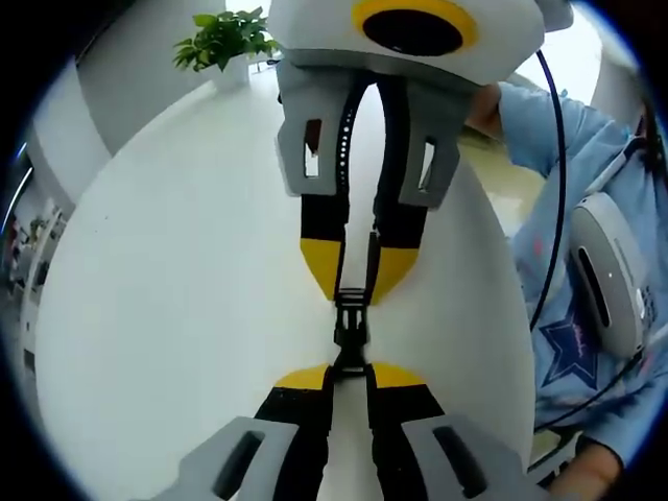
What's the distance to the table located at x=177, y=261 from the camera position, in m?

Estimated at 0.168 meters.

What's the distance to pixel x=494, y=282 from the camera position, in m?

Estimated at 0.150 meters.

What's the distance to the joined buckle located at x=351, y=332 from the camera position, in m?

Estimated at 0.135 meters.

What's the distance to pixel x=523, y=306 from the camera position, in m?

Estimated at 0.138 meters.

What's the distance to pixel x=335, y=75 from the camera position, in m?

Estimated at 0.062 meters.

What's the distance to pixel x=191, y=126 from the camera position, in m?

Estimated at 0.350 meters.

